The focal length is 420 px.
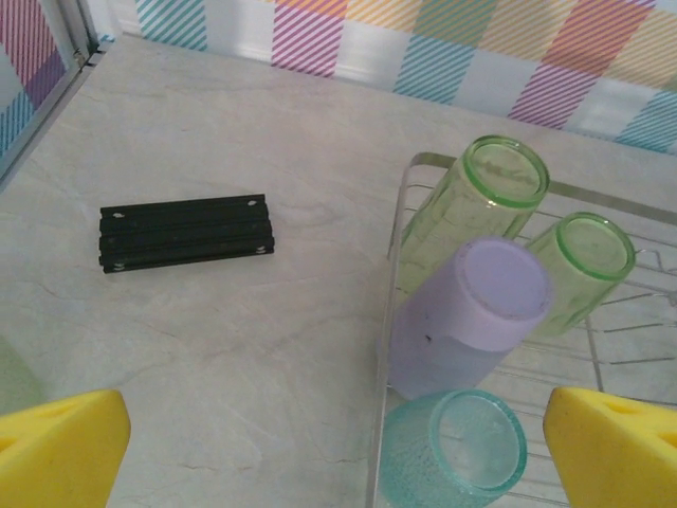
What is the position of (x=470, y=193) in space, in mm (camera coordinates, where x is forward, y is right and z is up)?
(270, 90, 41)

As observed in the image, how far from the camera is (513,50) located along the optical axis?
1.737 ft

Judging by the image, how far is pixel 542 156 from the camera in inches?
22.00

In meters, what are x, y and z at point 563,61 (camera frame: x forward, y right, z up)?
(0.536, 0.301, 0.252)

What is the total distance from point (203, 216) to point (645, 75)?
1.939 ft

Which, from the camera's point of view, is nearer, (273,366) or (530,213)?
(530,213)

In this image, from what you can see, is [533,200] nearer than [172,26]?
Yes

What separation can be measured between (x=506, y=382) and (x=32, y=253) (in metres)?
0.433

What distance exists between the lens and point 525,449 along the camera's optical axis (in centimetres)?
21.9

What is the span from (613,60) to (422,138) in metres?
0.265

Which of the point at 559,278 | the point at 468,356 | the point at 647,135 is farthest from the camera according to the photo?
the point at 647,135

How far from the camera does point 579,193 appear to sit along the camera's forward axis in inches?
14.22

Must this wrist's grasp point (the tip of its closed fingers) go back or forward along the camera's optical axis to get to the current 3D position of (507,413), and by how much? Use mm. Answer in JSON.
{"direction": "forward", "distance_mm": 135}

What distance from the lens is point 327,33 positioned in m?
0.531

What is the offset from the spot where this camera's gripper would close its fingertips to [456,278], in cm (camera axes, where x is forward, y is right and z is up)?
(14.0, 6.9, 2.2)

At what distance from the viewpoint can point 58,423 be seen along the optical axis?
73mm

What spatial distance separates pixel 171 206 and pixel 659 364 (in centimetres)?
50.0

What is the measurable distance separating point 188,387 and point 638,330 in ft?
1.452

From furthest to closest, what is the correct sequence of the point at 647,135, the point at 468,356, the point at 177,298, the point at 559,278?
the point at 647,135 → the point at 177,298 → the point at 559,278 → the point at 468,356

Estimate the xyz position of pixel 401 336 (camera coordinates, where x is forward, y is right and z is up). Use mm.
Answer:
(290, 48, -56)

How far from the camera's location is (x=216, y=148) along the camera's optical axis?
464 mm

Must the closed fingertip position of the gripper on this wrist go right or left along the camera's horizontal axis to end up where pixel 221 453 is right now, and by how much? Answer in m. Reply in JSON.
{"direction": "left", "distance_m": 0.082}

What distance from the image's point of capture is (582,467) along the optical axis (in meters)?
0.081

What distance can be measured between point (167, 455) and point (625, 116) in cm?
70.7

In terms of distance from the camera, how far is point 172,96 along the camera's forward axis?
49.8 centimetres

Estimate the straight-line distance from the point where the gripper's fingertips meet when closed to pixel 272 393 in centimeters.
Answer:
25.4

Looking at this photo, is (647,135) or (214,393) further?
(647,135)
